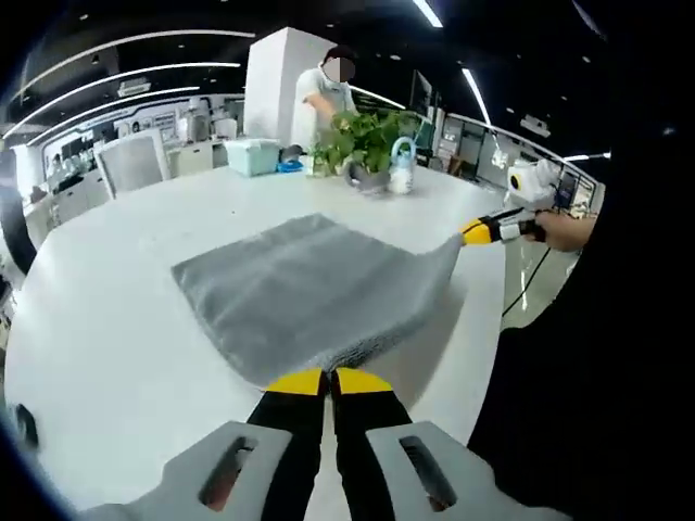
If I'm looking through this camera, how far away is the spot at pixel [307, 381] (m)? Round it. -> 0.09
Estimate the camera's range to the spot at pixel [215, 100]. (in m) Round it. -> 4.50
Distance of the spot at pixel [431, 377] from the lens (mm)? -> 215
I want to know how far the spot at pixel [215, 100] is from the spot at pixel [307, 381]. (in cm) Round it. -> 718
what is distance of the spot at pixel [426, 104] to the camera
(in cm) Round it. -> 160
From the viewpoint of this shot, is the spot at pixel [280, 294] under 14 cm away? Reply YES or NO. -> NO
